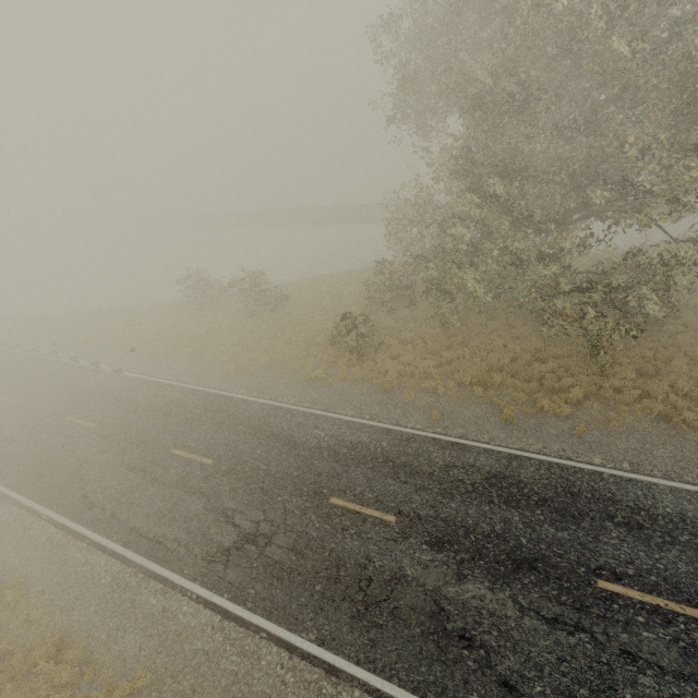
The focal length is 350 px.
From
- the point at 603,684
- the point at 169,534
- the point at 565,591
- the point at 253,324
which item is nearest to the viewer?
the point at 603,684

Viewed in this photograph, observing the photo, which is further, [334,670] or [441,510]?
[441,510]

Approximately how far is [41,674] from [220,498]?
225 inches

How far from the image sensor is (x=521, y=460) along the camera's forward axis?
11.7 metres

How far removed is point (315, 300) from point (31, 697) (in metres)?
20.0

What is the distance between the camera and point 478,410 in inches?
553

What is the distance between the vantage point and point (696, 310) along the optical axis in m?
17.0

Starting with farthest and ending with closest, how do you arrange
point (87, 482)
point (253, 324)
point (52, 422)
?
1. point (253, 324)
2. point (52, 422)
3. point (87, 482)

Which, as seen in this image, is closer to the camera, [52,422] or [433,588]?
[433,588]

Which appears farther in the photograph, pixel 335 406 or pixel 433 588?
pixel 335 406

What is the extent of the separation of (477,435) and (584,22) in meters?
12.3

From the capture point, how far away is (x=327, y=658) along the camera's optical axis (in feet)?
27.3

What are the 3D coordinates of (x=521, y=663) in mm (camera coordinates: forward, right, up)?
(7672, 3800, -6917)

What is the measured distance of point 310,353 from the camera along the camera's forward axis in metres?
19.0

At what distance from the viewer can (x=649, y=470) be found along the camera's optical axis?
10.9 m

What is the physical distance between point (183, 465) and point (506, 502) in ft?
38.4

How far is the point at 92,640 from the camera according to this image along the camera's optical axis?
9.54 metres

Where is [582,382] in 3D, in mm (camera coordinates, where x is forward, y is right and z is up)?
(13844, 9280, -1319)

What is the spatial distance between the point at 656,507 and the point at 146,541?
1550 cm

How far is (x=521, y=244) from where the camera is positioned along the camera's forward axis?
13930 mm

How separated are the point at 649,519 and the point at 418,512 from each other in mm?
6253
